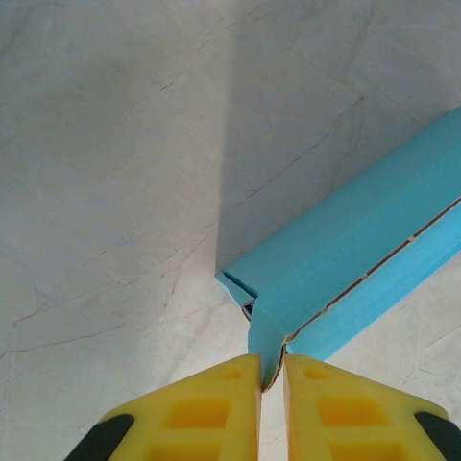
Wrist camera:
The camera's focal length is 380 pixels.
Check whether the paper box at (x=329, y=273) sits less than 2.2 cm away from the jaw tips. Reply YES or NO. NO.
